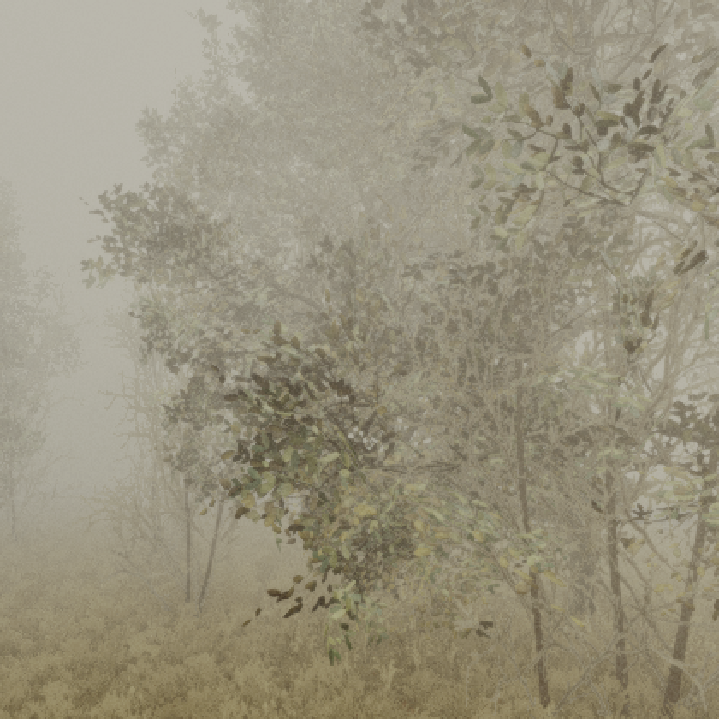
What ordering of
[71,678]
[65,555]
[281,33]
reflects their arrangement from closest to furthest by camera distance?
[71,678] < [281,33] < [65,555]

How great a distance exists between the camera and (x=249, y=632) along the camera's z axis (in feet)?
31.0

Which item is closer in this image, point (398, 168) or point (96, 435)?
point (398, 168)

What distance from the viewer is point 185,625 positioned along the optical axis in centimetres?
932

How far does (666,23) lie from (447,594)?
9.05 meters

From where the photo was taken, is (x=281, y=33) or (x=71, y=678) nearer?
(x=71, y=678)

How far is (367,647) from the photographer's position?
9170 millimetres

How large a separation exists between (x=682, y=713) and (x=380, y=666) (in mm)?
3609

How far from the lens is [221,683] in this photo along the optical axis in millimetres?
7422

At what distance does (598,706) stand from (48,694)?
7022mm

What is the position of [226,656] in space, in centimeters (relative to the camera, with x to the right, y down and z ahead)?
(-217, 486, 831)

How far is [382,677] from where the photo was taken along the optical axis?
7.15m

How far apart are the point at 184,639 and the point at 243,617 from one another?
144cm

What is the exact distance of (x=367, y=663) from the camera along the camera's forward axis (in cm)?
873

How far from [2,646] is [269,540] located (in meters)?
10.4

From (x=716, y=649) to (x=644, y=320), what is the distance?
19.5 ft

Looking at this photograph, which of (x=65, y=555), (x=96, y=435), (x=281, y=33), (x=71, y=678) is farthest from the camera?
(x=96, y=435)

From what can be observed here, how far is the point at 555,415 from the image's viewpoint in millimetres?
7796

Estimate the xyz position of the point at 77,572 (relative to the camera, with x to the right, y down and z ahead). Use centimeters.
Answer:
(-796, 604, 1441)

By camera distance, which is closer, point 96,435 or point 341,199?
point 341,199

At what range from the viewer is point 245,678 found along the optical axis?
724 cm

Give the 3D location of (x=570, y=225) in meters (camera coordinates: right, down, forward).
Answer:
(2.46, -1.52, 6.83)

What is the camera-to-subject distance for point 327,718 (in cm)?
617
